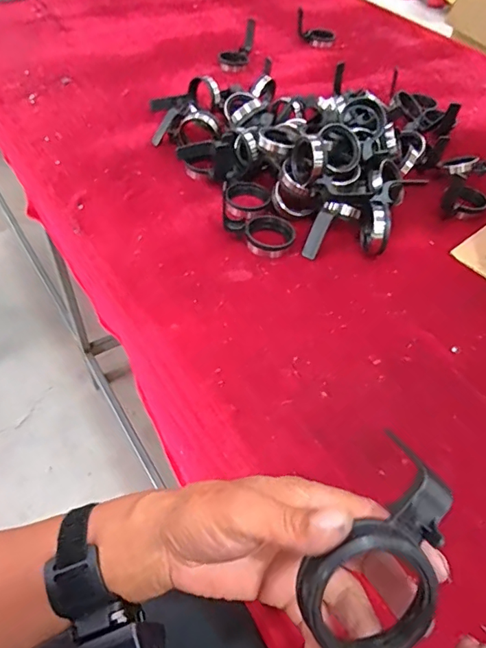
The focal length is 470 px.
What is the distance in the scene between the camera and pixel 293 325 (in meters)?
0.579

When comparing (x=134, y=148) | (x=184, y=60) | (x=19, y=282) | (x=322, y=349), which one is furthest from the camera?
(x=19, y=282)

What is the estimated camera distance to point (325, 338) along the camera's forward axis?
573 millimetres

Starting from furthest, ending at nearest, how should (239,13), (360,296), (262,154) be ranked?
(239,13)
(262,154)
(360,296)

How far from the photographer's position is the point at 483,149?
92.8 centimetres

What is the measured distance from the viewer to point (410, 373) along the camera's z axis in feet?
1.788

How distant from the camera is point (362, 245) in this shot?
2.228 ft

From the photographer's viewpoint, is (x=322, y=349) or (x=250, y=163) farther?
(x=250, y=163)

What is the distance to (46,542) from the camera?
30.6 centimetres

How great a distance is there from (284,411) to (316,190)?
0.347 meters

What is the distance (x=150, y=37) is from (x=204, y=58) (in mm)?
161

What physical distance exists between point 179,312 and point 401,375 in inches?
10.80

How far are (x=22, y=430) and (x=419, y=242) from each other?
100.2 cm

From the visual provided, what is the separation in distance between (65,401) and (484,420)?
1.003m

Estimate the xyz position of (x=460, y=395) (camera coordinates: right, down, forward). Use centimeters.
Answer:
(24.7, 8.1, 53.1)

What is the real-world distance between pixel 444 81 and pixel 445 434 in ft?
3.166

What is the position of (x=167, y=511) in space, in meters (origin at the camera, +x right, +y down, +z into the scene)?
(-0.046, 0.114, 0.284)

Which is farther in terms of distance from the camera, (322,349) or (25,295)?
(25,295)

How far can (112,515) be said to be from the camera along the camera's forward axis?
0.972ft

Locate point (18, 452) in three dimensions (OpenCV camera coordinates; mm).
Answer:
(-541, 308, 1127)

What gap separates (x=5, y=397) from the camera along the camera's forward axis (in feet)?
3.925

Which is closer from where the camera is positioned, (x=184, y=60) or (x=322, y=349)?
(x=322, y=349)

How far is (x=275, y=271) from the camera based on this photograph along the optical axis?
2.095 feet
